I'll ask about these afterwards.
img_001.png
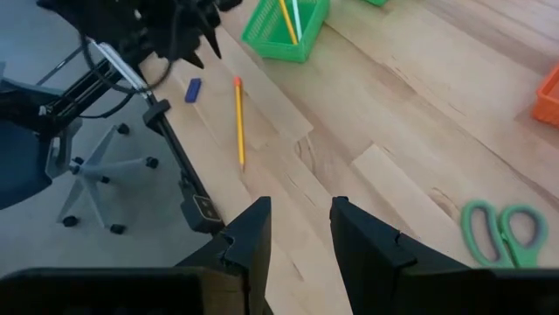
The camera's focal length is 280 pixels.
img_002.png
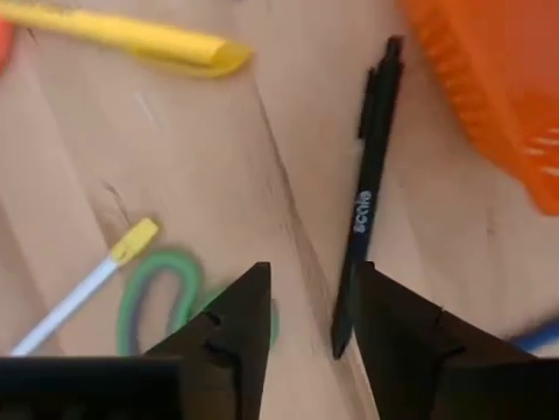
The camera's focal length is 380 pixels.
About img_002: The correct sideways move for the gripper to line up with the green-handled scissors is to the left.
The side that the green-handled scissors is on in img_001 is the right.
